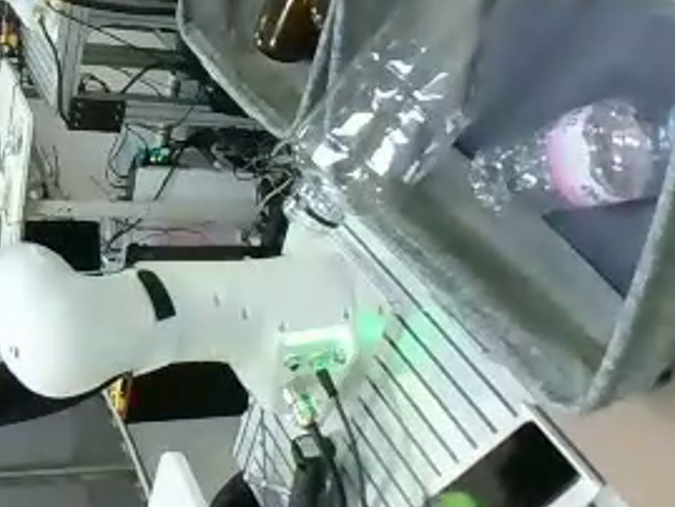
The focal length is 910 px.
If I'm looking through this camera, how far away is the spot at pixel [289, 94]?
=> 81.0 centimeters
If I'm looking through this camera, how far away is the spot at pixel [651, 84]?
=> 49.0 centimeters
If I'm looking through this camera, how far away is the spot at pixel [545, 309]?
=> 53.0 centimeters
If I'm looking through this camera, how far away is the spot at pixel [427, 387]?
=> 90.1 centimeters
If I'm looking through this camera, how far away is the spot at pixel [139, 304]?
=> 89.5 centimeters
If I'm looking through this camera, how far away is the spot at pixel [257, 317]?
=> 96.7 centimeters
